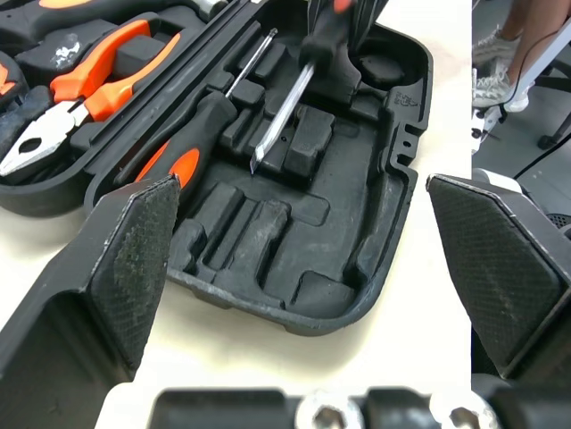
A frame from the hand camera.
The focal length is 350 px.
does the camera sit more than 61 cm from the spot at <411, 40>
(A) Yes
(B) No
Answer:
(B)
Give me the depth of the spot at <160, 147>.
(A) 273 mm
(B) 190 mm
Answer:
(B)
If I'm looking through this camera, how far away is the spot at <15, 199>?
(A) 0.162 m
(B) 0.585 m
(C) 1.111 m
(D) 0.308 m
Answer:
(A)
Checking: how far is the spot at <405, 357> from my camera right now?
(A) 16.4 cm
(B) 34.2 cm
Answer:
(A)
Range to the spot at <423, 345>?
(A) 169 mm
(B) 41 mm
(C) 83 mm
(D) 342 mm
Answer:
(A)
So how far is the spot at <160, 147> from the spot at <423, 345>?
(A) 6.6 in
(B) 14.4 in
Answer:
(A)
